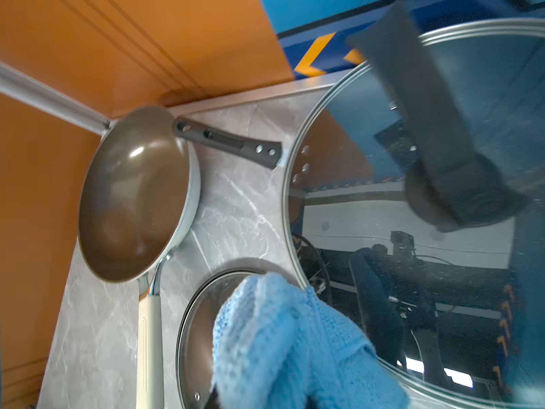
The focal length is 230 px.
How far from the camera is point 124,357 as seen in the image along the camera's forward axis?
0.450 meters

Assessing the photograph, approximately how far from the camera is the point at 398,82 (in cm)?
16.5

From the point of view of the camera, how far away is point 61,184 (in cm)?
59.5

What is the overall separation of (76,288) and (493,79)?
85.1cm

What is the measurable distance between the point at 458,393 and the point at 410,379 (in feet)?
0.101

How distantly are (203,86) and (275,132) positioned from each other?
200 mm

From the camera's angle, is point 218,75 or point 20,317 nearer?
point 218,75

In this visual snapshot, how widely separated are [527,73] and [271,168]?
0.848 ft

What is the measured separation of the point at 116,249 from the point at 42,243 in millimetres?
326

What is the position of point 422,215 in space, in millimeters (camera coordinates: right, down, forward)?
(121, 8, 193)

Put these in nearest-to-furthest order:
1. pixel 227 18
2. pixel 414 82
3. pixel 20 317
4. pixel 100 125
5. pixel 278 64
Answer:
pixel 414 82 < pixel 227 18 < pixel 278 64 < pixel 20 317 < pixel 100 125

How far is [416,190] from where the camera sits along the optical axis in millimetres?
195

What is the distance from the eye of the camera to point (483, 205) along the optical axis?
0.157 meters

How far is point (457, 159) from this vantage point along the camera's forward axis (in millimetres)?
165

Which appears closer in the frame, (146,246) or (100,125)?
(146,246)

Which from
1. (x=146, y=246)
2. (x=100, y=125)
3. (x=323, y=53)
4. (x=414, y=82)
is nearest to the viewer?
(x=414, y=82)

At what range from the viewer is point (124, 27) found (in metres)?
0.348

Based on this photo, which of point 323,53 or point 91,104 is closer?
point 323,53

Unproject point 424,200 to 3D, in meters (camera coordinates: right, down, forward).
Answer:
(0.120, -0.003, 0.189)

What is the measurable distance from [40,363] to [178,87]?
750 millimetres

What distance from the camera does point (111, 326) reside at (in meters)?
0.482

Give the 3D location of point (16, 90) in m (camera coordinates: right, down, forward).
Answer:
(-0.605, -0.250, 0.500)

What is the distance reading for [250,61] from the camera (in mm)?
393
